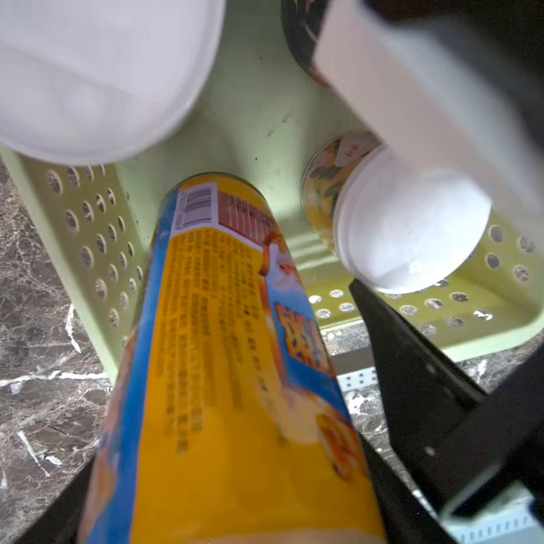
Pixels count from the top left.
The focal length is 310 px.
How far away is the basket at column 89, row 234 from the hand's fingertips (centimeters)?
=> about 10.1 cm
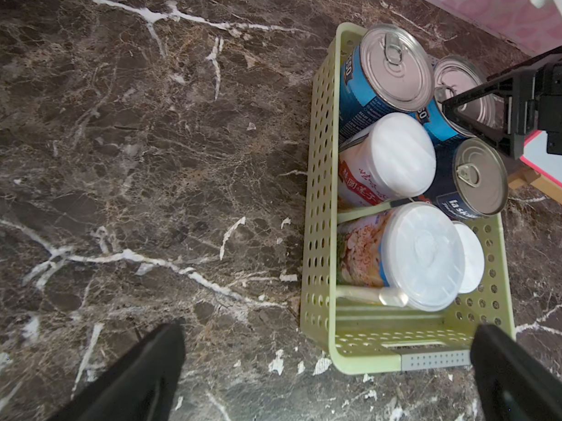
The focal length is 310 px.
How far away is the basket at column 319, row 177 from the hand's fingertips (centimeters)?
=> about 20.7 cm
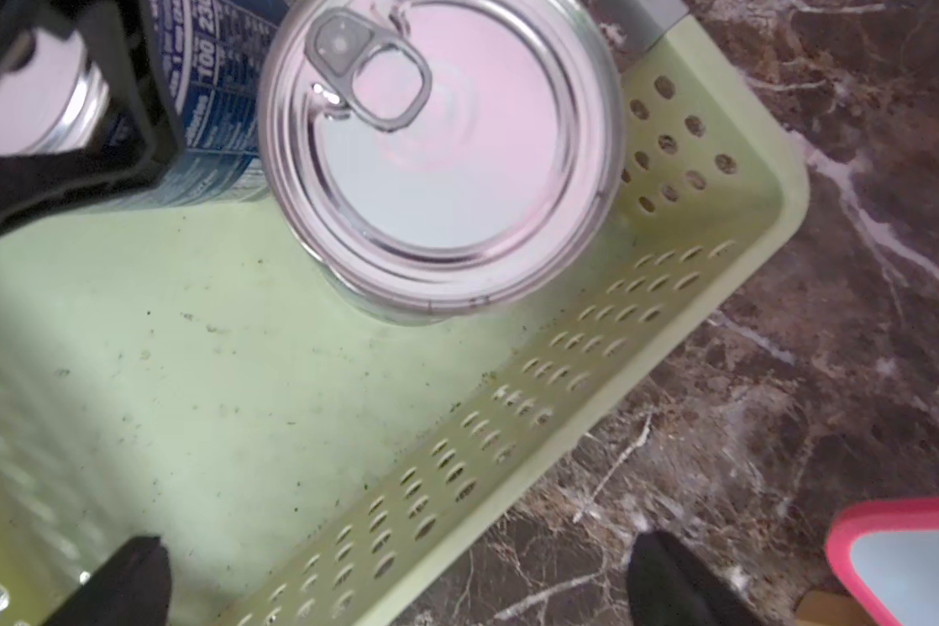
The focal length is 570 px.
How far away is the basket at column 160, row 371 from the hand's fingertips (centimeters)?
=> about 16.4 cm
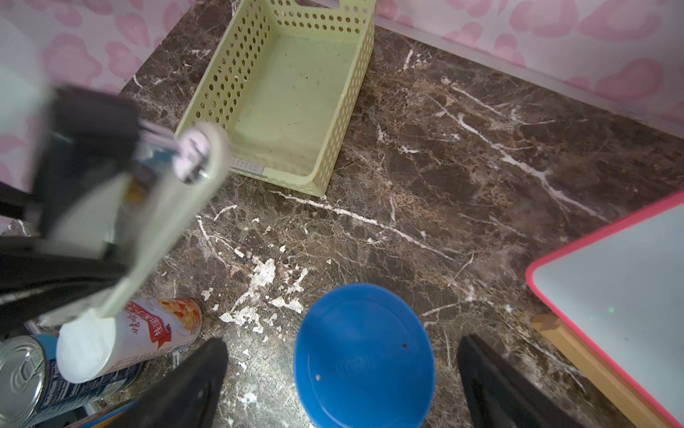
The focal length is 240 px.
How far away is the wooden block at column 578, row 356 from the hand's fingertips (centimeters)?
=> about 26.0 cm
